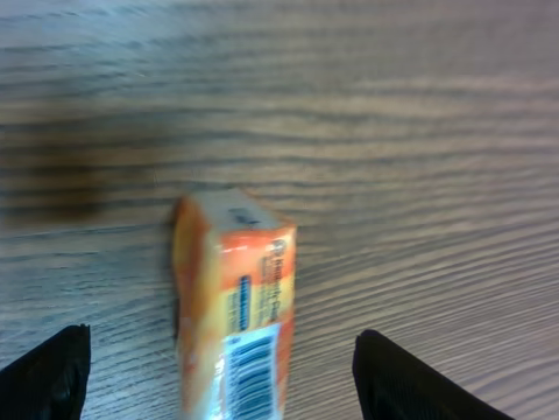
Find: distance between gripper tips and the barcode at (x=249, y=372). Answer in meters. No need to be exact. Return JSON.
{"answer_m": 0.01}
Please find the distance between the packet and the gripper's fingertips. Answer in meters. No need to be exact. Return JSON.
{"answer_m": 0.03}
